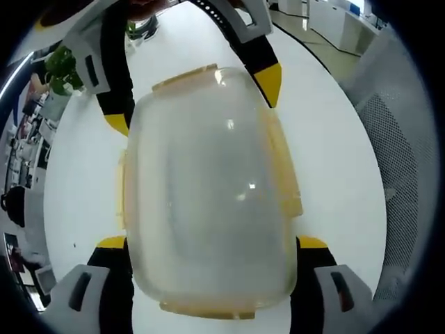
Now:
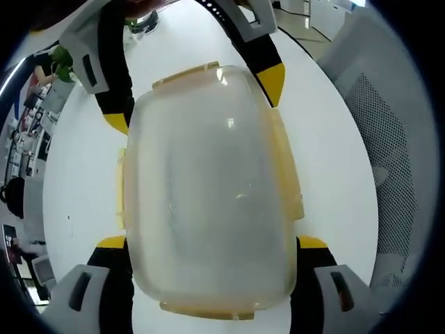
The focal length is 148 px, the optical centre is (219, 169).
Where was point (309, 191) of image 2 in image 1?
[332, 236]
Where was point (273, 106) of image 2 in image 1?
on the gripper
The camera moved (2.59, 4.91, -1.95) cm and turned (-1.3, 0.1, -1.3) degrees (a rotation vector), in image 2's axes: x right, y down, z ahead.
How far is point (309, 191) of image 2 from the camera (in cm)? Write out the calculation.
Same point in image 1: (332, 236)
Lens distortion: too large to triangulate
Depth by eye ≈ 13.0 cm
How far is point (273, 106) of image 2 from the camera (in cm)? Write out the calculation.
Same point in image 1: it moves with the camera, so can't triangulate
Depth by eye ≈ 10.1 cm
